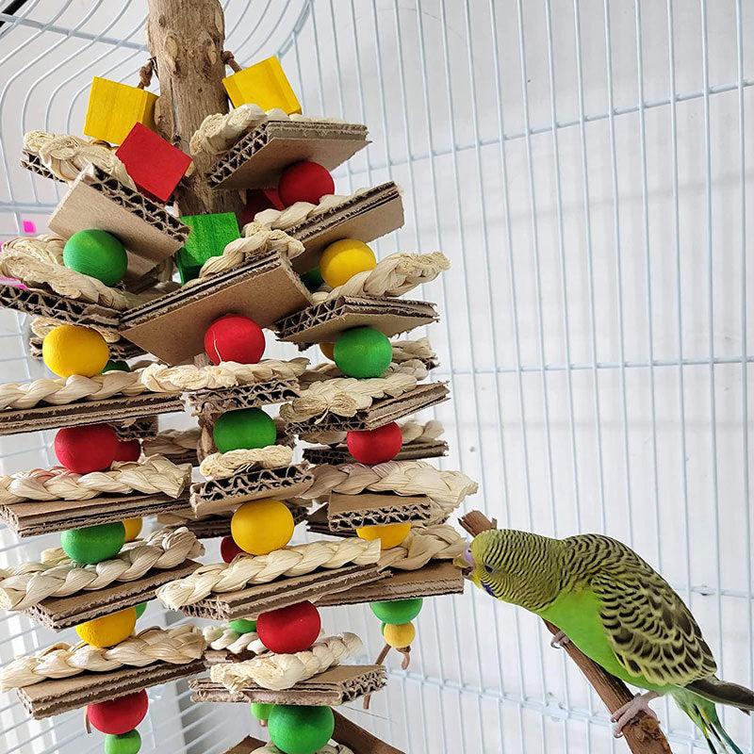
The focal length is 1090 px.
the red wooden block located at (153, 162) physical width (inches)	0.7
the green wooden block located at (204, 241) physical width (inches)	0.7
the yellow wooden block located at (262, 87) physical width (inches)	0.7
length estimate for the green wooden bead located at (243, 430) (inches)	0.8
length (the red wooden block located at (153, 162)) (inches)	0.9
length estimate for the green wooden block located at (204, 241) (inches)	1.1
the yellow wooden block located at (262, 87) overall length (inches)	1.0
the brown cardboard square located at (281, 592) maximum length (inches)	2.5
